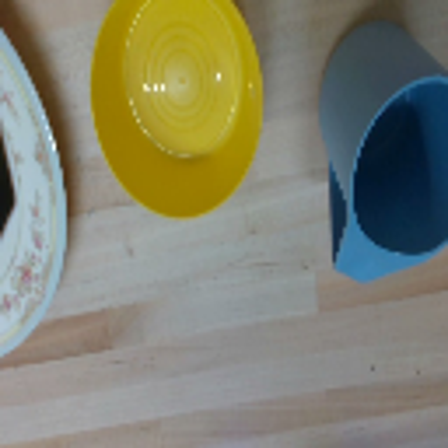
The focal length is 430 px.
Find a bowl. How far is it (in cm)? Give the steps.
Pixel: (176, 85)
Opposite edges: (92, 108), (260, 108)
Apparent size = 260 - 92 = 168 px
Physical size ≈ 12.4 cm
Depth = focal length · physical size / apparent size = 430 · 12.4 / 168 = 31.7 cm
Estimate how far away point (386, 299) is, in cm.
40.2
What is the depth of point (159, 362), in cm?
42.5
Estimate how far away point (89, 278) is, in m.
0.39
